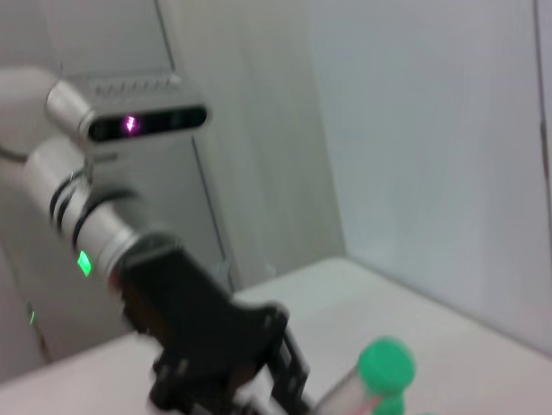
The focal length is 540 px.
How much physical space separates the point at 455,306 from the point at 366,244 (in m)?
0.177

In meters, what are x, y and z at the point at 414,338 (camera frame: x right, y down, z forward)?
(0.159, 0.150, 0.624)

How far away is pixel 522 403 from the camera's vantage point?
0.490 meters

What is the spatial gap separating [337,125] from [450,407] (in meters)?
0.410

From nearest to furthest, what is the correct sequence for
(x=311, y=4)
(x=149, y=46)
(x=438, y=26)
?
1. (x=438, y=26)
2. (x=311, y=4)
3. (x=149, y=46)

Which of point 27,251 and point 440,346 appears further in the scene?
point 27,251

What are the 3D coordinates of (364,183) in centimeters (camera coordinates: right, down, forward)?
(12.4, -3.4, 76.2)

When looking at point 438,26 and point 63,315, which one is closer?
point 438,26

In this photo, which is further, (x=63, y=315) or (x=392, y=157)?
(x=63, y=315)

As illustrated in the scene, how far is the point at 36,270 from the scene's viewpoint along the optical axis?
1483 mm

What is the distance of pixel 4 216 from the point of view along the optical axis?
1418 millimetres

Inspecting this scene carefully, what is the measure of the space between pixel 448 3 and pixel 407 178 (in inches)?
8.60

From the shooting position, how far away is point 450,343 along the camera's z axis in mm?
602

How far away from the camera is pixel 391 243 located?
0.749 metres

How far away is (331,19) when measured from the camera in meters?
0.698

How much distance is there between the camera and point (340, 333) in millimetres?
665

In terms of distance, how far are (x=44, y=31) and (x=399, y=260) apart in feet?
3.226

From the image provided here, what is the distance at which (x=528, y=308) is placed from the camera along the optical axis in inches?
21.89

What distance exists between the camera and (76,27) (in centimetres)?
127.2

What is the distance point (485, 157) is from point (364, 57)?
0.681ft

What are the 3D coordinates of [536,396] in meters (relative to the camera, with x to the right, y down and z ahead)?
(0.236, 0.171, 0.496)

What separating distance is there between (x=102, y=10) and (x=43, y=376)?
0.888m

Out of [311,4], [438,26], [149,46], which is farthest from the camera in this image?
[149,46]
